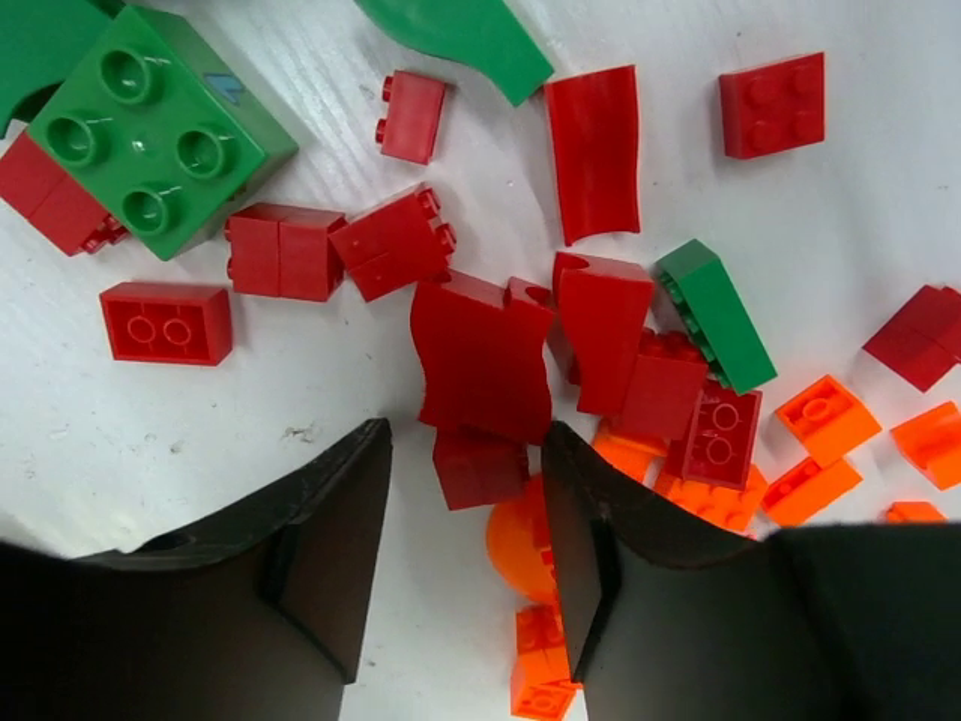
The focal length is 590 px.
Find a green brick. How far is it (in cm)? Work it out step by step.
Location: (155, 126)
Edge pixels: (95, 195), (225, 65)
Size in pixels = sqrt((225 - 95)^2 + (195 - 65)^2) = 184 px
True size ≈ 3.4 cm
Depth = focal length * true size / size in pixels = 590 * 3.4 / 184 = 10.9 cm
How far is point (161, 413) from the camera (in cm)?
15.0
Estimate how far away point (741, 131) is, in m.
0.113
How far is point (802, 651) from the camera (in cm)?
3.5
